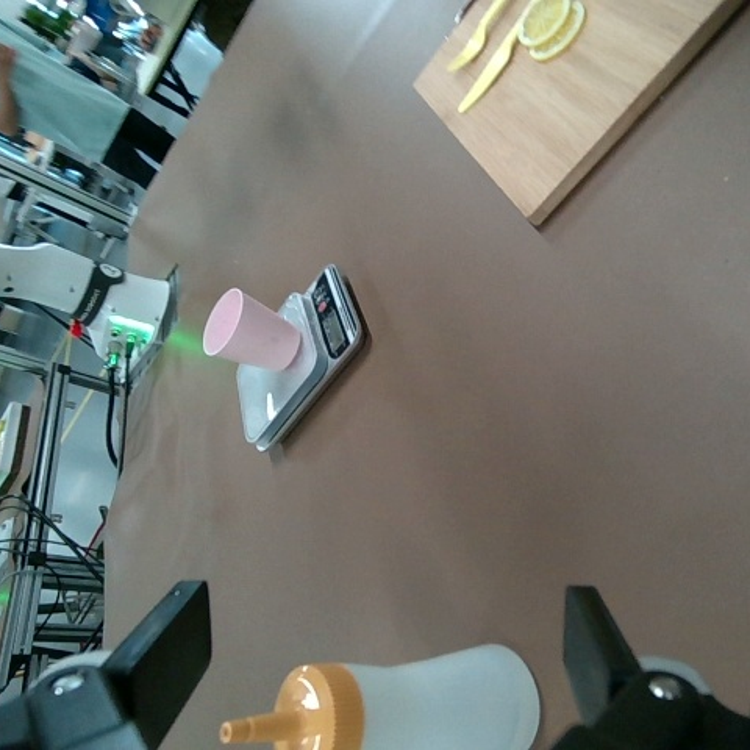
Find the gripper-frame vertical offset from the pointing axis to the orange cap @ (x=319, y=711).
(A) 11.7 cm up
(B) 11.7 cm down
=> B
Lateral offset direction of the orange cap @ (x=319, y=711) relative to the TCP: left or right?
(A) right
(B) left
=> B
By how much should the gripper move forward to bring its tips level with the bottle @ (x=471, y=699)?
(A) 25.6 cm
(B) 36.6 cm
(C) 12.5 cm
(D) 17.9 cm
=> D
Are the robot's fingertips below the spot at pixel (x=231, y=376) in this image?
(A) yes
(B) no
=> A
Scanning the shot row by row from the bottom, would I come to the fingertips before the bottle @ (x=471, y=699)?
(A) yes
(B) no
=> B
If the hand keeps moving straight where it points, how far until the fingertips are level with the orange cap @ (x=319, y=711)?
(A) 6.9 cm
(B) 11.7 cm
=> B
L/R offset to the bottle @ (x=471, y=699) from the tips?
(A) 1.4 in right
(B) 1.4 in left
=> A
